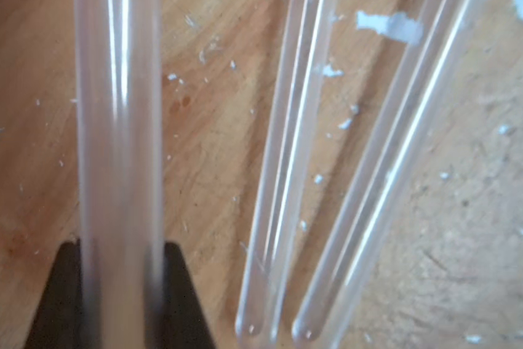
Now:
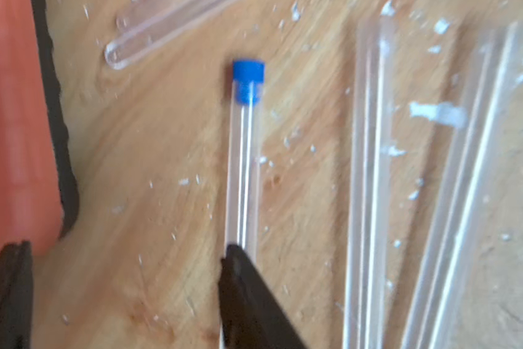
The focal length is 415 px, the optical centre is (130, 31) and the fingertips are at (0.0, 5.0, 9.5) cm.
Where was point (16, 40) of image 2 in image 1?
out of view
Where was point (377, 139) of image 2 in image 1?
[310, 56]
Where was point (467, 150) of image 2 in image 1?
[418, 73]
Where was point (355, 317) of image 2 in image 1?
[259, 260]
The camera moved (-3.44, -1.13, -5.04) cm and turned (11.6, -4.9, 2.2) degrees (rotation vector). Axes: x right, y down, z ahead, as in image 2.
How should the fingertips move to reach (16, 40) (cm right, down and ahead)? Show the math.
In image 1: out of view, so can't triangulate
Depth by eye ≈ 21.9 cm
Right of the camera = (x - centre x) × depth / focal length = (16 - 130) × 21.9 / 415 = -6.0 cm
Down from the camera = (y - centre y) × depth / focal length = (40 - 31) × 21.9 / 415 = 0.5 cm
Offset = (right, down, depth) - fingertips = (-6.0, 0.5, 21.9) - (0.0, 5.0, 9.5) = (-6.0, -4.5, 12.4) cm
Between the fingers? no
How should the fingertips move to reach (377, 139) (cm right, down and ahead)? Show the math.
In image 1: (310, 56)
Lens distortion: small, but non-square pixels can throw off triangulation
Depth by eye ≈ 19.0 cm
Right of the camera ≈ 11.3 cm
Down from the camera ≈ 4.6 cm
Offset = (right, down, depth) - fingertips = (11.3, 4.6, 19.0) - (0.0, 5.0, 9.5) = (11.3, -0.4, 9.5) cm
Between the fingers? no
